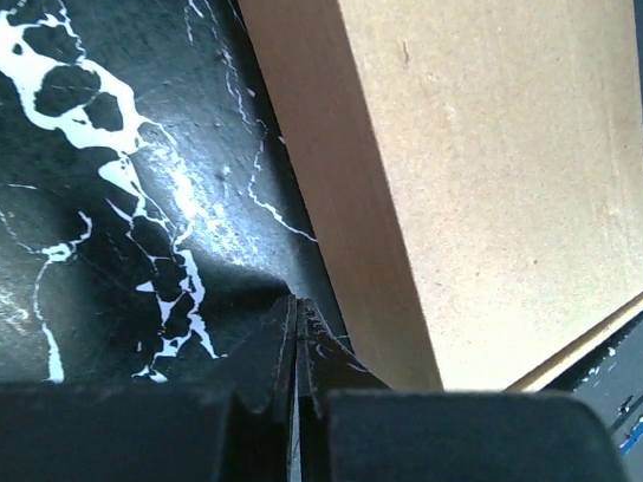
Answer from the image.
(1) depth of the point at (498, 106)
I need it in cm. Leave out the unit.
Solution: 11.5
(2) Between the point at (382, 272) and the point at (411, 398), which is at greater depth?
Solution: point at (382, 272)
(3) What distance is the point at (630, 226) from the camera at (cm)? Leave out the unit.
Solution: 14.8
